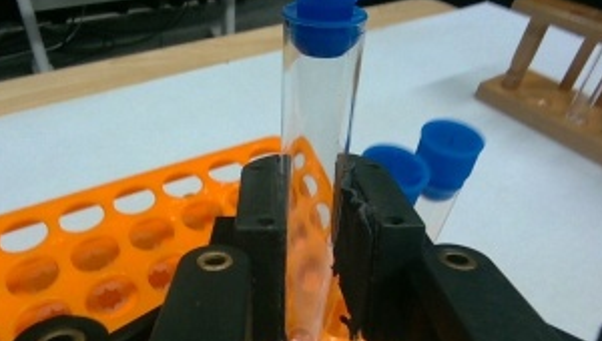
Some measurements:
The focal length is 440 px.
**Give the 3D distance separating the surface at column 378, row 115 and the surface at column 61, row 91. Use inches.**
10.9 in.

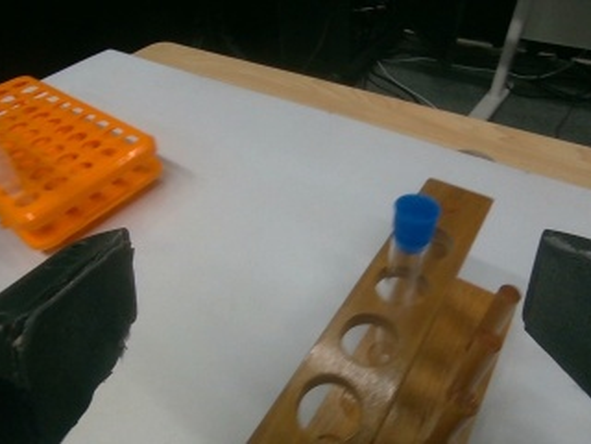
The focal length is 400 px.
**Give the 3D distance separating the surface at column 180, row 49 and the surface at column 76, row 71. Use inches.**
6.5 in.

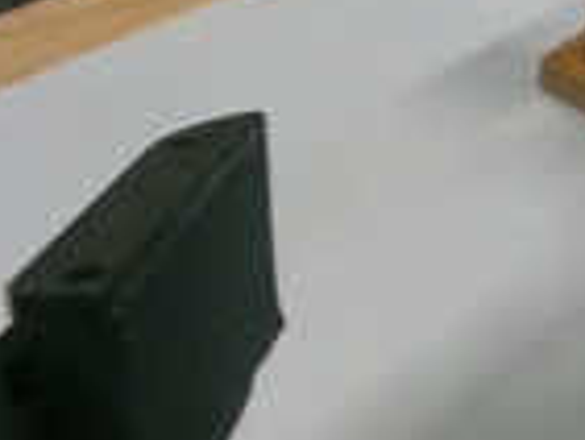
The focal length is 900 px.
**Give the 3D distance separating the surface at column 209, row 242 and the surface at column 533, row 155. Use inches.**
10.0 in.

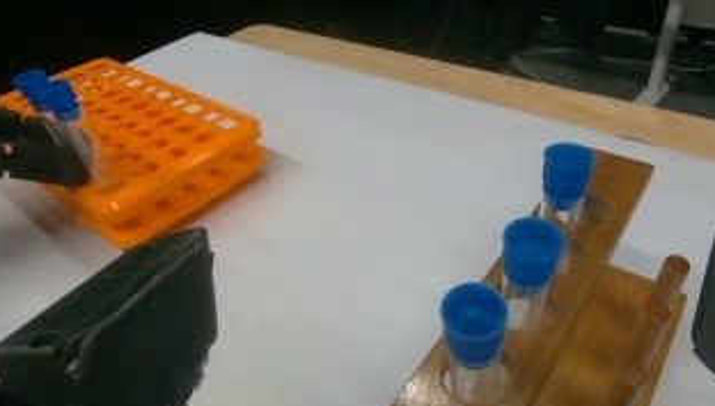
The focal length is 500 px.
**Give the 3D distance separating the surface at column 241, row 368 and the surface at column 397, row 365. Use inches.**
3.2 in.

